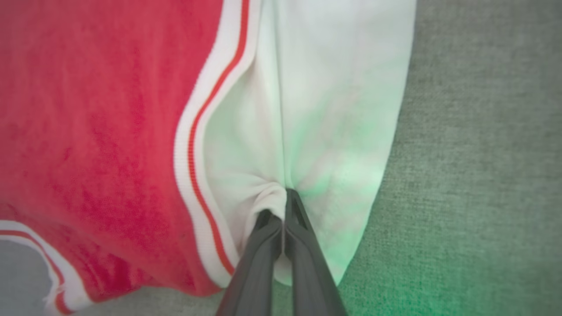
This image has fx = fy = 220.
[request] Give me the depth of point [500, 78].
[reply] 2.5 in
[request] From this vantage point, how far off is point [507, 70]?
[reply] 2.5 in
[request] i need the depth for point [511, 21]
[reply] 2.4 in
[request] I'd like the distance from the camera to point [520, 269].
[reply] 2.5 in
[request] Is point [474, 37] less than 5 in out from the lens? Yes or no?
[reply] yes
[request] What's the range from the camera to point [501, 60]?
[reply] 2.5 in
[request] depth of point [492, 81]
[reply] 2.6 in
